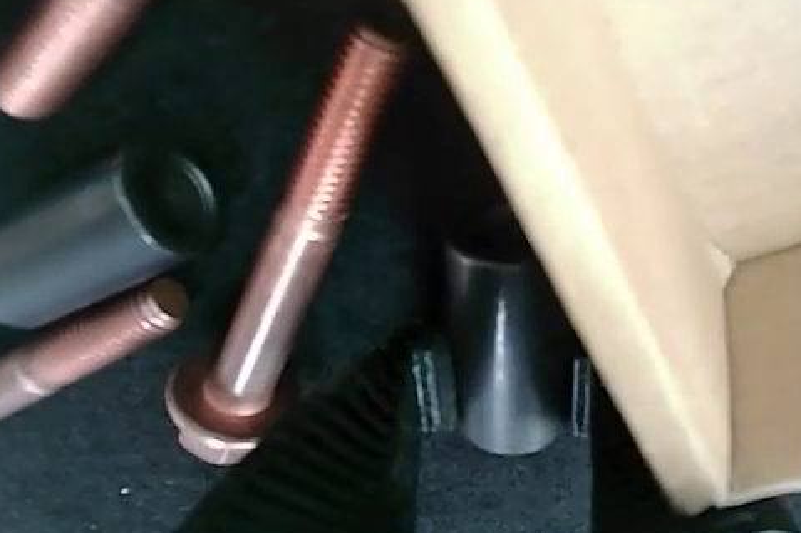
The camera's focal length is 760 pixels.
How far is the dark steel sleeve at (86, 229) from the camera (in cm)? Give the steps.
Physical size ~ 1.8 cm
Edge pixels: (64, 188), (120, 291)
Size in pixels = sqrt((120 - 64)**2 + (291 - 188)**2) = 117 px
Distance from the camera = focal length * physical size / size in pixels = 760 * 1.8 / 117 = 11.7 cm
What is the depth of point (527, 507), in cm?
14.8
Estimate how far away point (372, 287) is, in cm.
12.9
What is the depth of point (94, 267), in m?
0.116
